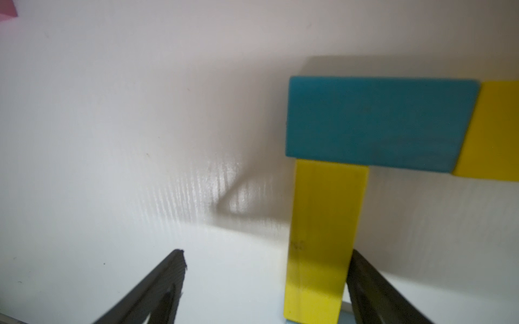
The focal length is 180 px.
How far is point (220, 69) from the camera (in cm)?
8.4
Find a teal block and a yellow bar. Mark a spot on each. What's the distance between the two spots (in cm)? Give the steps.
Teal block: pixel (376, 123), depth ~ 6.8 cm
Yellow bar: pixel (323, 238), depth ~ 8.7 cm
Offset across the image ~ 5.0 cm
Depth offset = 8.7 - 6.8 = 1.9 cm
Distance = sqrt(offset across the image**2 + depth offset**2) = sqrt(5.0**2 + 1.9**2) = 5.3 cm
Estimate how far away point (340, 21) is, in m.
0.071
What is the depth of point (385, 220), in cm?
9.2
